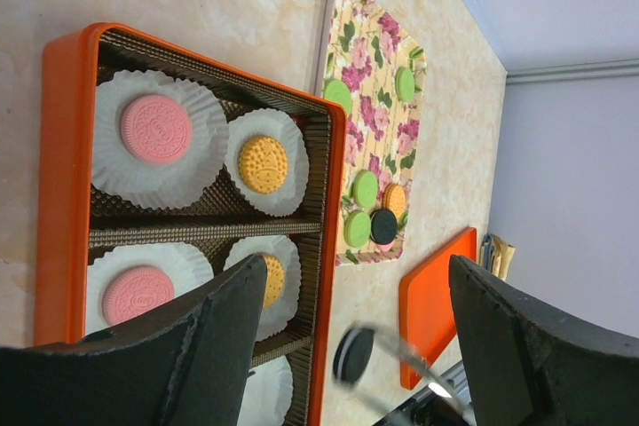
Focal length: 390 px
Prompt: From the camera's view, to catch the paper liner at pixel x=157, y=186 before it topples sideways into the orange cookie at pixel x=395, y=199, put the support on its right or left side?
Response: right

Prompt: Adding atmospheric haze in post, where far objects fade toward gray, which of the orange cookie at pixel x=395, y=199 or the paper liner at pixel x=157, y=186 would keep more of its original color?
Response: the paper liner

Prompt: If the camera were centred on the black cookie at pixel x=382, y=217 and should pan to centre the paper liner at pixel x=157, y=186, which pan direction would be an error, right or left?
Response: right

